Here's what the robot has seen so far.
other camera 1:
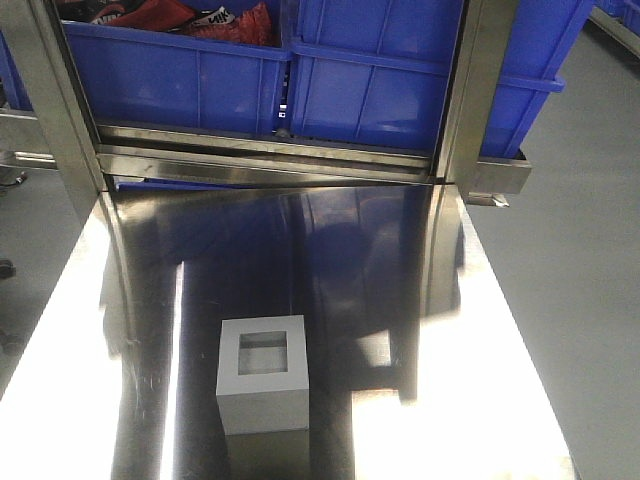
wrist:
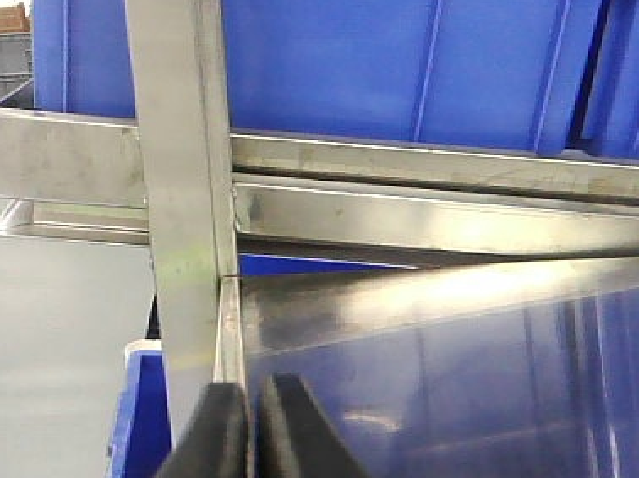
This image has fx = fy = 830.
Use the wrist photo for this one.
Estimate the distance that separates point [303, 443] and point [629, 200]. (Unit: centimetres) 65.1
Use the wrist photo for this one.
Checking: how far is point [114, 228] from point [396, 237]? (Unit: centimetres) 22.4
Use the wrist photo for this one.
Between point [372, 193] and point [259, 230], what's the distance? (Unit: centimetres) 9.0
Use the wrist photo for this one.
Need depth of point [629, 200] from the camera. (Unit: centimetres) 69.6
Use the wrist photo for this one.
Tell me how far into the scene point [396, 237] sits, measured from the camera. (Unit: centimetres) 64.1
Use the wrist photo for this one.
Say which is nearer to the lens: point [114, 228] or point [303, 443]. point [303, 443]
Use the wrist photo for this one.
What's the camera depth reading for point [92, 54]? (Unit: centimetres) 64.0
